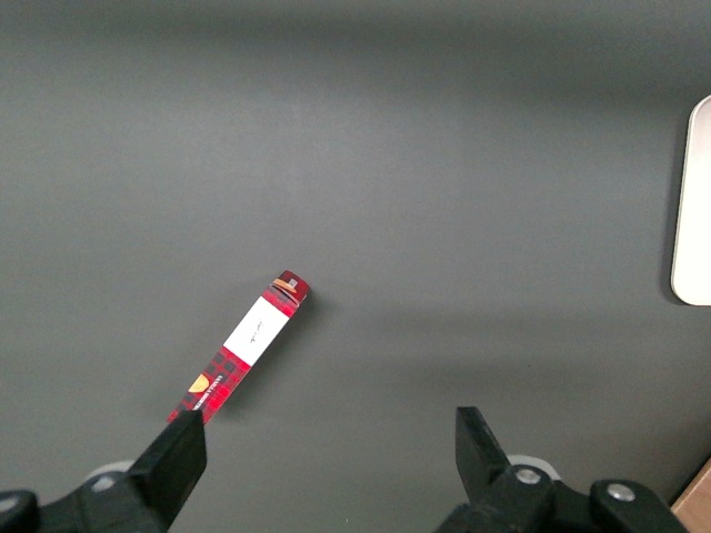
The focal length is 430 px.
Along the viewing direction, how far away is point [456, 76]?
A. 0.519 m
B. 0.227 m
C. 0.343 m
A
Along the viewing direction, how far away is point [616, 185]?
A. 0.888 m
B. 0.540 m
B
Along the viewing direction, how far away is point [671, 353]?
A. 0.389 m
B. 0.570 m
B
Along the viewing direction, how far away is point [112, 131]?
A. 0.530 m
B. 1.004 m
A
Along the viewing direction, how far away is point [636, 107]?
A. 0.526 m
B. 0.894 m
A
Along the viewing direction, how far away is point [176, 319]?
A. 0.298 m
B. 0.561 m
B
